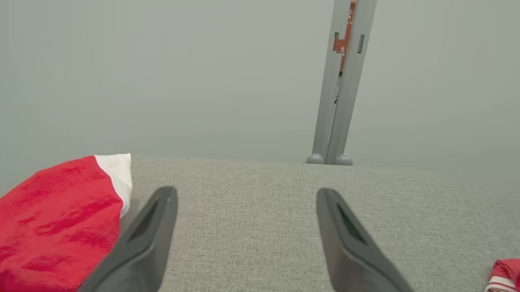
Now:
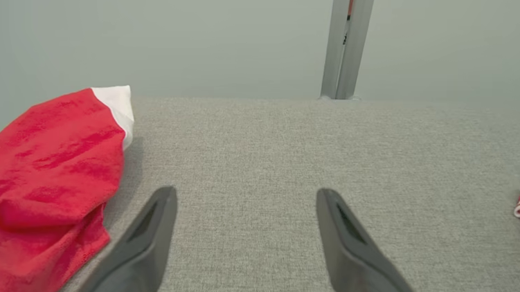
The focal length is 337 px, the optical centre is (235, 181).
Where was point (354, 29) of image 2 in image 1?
[344, 93]
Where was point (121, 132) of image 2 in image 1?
[119, 202]
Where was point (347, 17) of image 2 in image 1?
[337, 81]
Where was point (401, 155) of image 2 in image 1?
[381, 228]
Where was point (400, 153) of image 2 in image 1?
[380, 226]
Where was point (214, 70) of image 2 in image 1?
[211, 126]
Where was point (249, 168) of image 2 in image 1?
[238, 236]
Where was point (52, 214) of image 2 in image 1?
[49, 283]
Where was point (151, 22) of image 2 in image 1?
[155, 81]
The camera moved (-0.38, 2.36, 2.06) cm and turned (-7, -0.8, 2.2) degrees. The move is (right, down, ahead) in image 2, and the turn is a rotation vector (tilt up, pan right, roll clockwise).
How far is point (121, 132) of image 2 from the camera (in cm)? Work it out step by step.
Same point in image 1: (119, 202)
Lens distortion: small
Without the rotation = (119, 202) rotated by (7, 0.8, -2.2) degrees = (124, 165)
Shift in y = 165 - 132 = 33 px
Pixels from centre = 165 - 181 = -16 px
Depth = (focal length · move down - pixels from centre · move ahead) / shift = (337 · 2.36 - (-16) · 2.06) / 33 = (795.32 - (-32.96)) / 33 = 828.28 / 33 = 25.1 cm
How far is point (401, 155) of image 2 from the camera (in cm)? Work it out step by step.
Same point in image 1: (381, 228)
Lens distortion: small
Without the rotation = (381, 228) rotated by (7, 0.8, -2.2) degrees = (386, 181)
Shift in y = 181 - 155 = 26 px
Pixels from centre = 181 - 181 = 0 px
Depth = (focal length · move down - pixels from centre · move ahead) / shift = (337 · 2.36 - 0 · 2.06) / 26 = (795.32 - 0) / 26 = 795.32 / 26 = 30.6 cm
